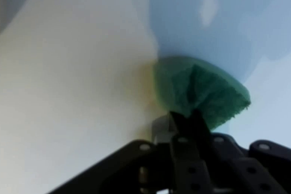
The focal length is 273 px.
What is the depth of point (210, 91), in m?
0.158
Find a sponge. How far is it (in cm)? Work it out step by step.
Location: (218, 93)
Edges: (153, 71), (242, 110)
Span in the image = √((242 − 153)² + (110 − 71)²) = 97 px
Real span ≈ 5.8 cm
Distance = focal length × real span / span in the image = 273 × 5.8 / 97 = 16.3 cm
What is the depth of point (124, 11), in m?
0.149
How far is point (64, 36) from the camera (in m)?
0.149
